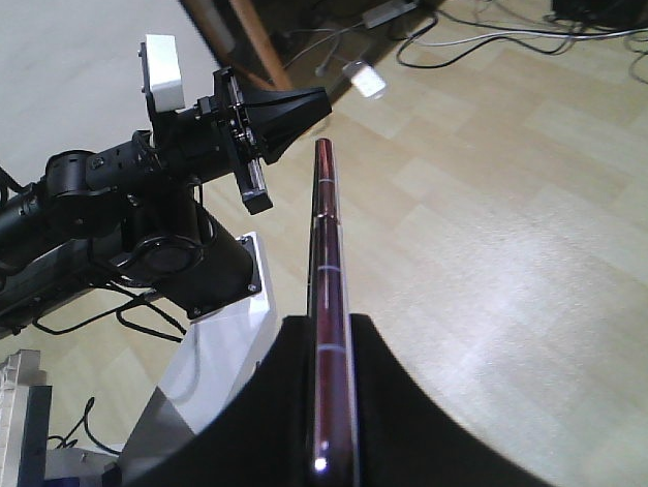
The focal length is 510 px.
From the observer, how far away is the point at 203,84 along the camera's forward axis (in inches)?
69.39

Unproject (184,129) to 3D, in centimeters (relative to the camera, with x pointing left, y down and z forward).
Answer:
(11.1, -9.1, 40.5)

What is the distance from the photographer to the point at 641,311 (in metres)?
1.15

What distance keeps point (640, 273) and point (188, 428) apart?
1.10 meters

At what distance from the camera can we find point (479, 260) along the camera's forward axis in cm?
133.6

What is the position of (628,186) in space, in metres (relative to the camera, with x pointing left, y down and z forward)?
(-0.777, -0.146, 1.308)

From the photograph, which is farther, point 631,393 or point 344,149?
point 344,149

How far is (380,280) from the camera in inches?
54.89

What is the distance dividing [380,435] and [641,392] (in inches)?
48.29

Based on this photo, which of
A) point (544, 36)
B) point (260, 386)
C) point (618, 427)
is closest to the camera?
point (260, 386)

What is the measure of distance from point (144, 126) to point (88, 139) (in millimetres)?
182

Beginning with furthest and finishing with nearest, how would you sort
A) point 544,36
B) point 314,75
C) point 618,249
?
point 314,75 → point 544,36 → point 618,249

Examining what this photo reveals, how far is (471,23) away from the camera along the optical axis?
179.2 centimetres

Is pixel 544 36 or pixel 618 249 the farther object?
pixel 544 36

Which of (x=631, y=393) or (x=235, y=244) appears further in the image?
(x=631, y=393)

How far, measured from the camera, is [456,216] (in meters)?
1.42

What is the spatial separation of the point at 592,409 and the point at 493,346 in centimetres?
23.1

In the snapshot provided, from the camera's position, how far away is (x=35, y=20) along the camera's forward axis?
134.7 cm

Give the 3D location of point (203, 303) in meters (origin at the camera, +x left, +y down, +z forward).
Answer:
(0.121, 0.060, 0.516)

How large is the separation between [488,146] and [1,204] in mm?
1332

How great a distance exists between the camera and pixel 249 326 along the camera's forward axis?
1.868 ft

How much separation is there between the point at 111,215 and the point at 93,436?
120.7 centimetres

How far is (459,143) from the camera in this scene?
154.3 cm
